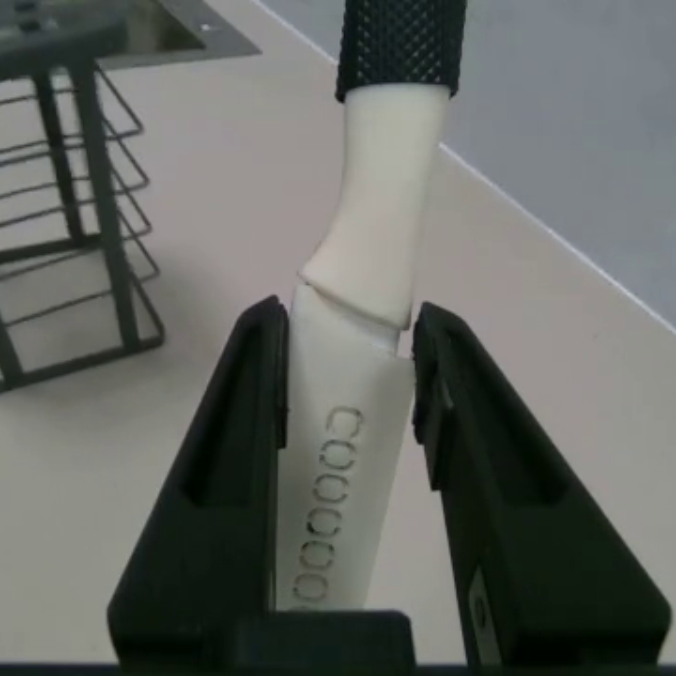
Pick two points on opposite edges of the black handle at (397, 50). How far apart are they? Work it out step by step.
Actual span ≈ 2.0 cm
Edges: (340, 50), (460, 50)
Apparent span = 460 - 340 = 120 px
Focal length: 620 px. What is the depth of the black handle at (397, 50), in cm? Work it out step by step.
Depth = focal length × actual span / apparent span = 620 × 2.0 / 120 = 10.3 cm
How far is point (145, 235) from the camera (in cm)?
47.1
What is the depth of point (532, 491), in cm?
8.4
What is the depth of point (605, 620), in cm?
6.4
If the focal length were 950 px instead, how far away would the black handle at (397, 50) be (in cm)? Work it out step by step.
Depth = focal length × actual span / apparent span = 950 × 2.0 / 120 = 15.8 cm
